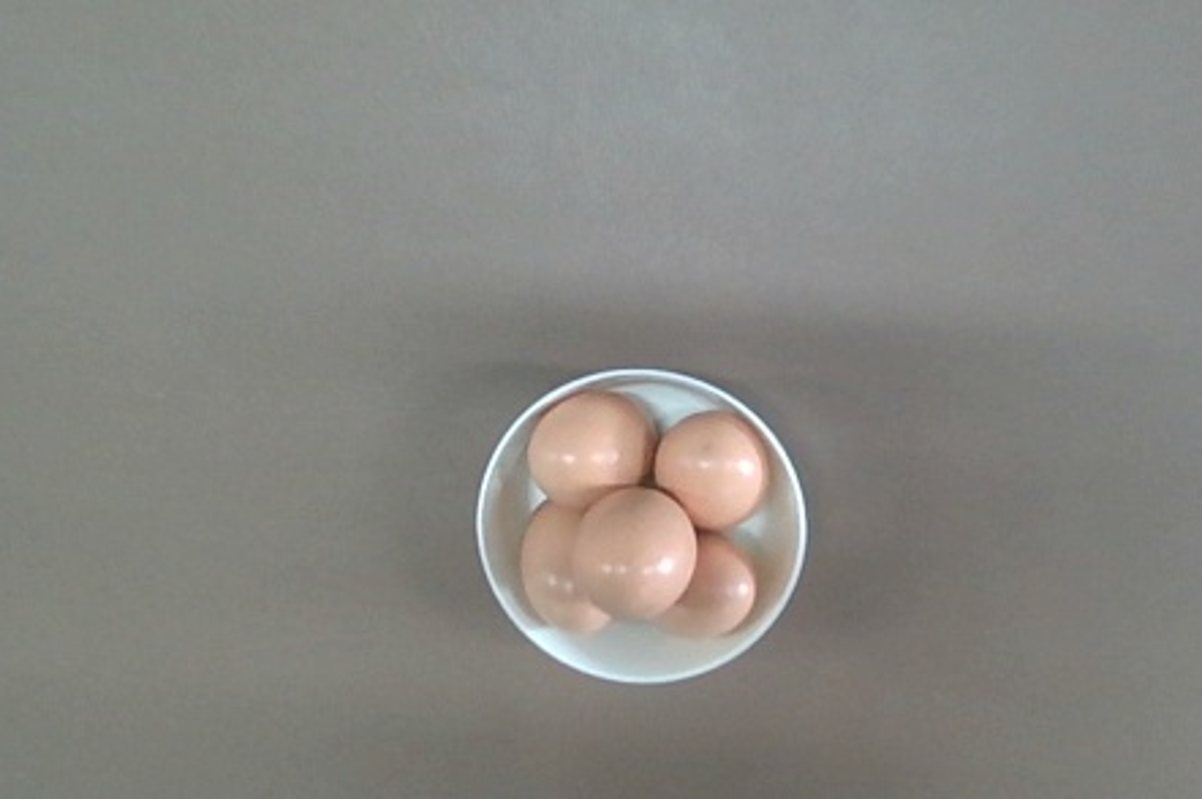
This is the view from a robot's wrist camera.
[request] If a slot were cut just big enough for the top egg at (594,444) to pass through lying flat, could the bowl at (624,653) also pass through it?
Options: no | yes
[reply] no
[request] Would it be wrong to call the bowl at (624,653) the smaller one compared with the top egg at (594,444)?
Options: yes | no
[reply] yes
